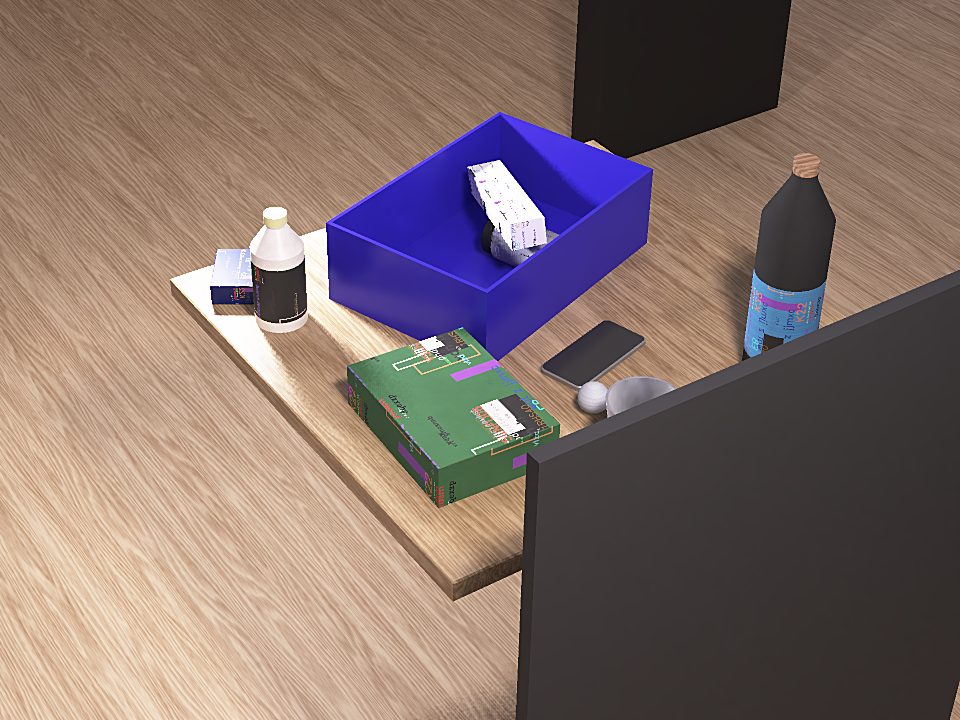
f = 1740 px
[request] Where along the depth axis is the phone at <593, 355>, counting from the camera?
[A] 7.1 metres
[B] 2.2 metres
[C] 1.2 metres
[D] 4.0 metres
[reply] B
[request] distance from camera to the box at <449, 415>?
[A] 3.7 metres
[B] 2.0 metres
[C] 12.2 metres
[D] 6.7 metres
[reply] B
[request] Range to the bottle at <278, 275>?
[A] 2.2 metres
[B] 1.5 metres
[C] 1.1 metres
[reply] A
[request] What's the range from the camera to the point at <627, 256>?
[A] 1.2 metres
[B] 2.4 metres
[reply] B
